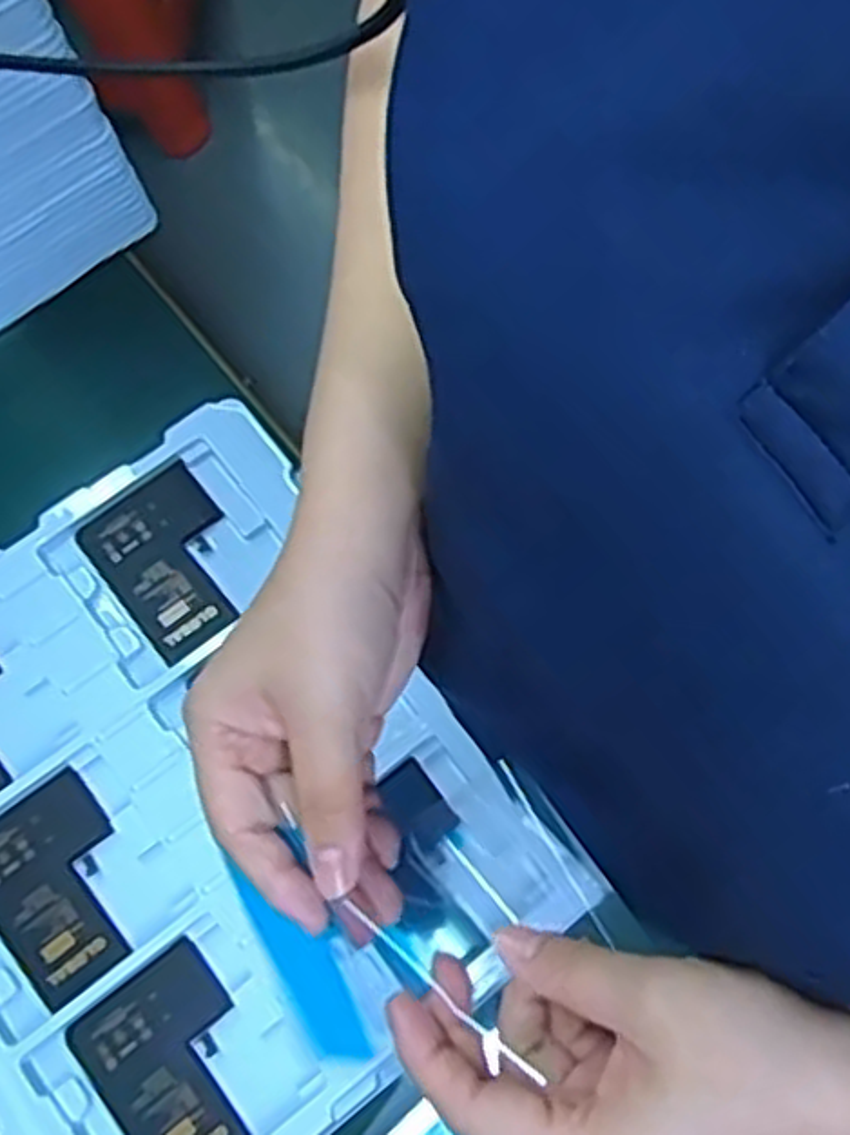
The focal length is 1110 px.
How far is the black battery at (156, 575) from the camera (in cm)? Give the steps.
Opposite edges: (127, 492), (227, 626)
True span: about 8.6 cm
Span in pixels = sqrt((227 - 127)^2 + (626 - 492)^2) = 167 px
Depth = focal length * true span / span in pixels = 1110 * 8.6 / 167 = 57.2 cm
